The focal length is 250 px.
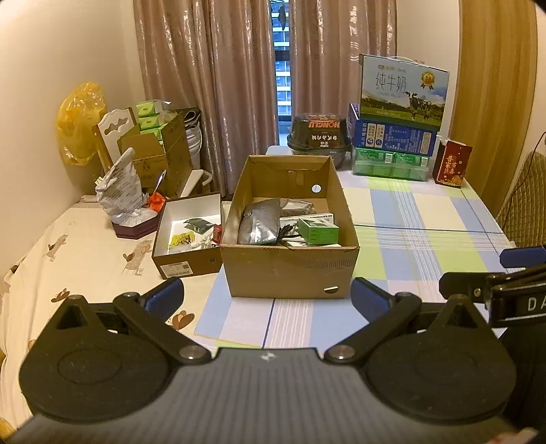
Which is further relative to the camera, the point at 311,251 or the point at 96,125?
the point at 96,125

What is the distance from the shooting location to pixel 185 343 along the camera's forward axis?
0.207 ft

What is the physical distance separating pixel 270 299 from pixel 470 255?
1.658 ft

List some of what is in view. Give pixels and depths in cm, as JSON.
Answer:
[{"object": "green carton", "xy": [317, 232], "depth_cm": 44.9}, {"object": "dark Hongli container", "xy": [319, 135], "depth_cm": 73.9}, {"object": "smaller white-lined box", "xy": [186, 265], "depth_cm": 81.1}, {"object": "silver foil pouch", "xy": [258, 224], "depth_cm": 52.5}, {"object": "yellow bag", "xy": [80, 121], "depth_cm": 103.9}, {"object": "red packet", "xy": [452, 167], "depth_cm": 67.6}]

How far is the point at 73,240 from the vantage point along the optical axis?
3.342 feet

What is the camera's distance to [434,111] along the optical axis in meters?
0.600

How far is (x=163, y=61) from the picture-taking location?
1.536 m

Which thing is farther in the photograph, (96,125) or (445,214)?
(96,125)

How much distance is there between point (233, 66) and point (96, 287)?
1546 mm

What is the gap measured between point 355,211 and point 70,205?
5.276ft

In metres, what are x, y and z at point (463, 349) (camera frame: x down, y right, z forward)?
(0.037, 0.055, 0.048)

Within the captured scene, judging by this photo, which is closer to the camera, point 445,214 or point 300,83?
point 445,214

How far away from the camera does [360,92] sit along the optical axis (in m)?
0.637

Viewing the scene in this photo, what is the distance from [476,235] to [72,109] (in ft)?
6.029

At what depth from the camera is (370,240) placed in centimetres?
56.1

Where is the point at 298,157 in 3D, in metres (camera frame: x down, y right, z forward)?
(-0.150, 0.077, 0.622)

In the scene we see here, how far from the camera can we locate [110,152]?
117.6cm

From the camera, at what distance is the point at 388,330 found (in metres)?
0.068
